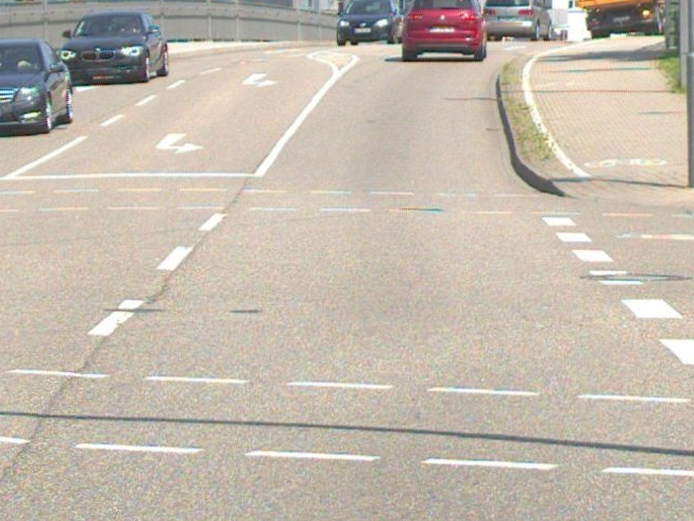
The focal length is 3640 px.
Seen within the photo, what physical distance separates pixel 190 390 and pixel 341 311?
5468 millimetres

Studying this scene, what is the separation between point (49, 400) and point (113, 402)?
0.93 feet

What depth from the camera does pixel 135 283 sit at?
80.3 feet

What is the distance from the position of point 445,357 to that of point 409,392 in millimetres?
1980

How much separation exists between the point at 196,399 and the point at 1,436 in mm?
1973

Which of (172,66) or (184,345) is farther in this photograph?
(172,66)

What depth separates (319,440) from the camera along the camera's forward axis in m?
14.8

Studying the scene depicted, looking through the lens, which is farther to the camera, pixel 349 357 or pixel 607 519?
pixel 349 357

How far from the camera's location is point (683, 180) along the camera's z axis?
41193 millimetres

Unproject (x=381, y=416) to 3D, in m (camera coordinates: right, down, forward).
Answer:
(0.15, 0.67, 15.74)

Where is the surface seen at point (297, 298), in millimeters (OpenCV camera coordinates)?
(-317, 242, 23306)

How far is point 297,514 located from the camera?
1230cm

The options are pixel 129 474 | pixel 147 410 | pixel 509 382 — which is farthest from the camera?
pixel 509 382

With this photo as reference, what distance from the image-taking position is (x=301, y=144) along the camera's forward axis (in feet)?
167

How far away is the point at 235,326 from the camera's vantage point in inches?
819

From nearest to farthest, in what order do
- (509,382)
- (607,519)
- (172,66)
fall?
(607,519) < (509,382) < (172,66)

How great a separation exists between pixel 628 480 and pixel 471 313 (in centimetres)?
833

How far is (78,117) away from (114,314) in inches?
1356

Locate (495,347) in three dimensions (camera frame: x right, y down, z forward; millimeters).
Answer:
(802, 464, 19601)

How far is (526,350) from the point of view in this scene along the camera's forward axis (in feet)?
63.4

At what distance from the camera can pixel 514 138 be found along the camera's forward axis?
173 feet

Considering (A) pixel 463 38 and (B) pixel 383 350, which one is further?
(A) pixel 463 38

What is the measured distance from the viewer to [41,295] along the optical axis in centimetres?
2338
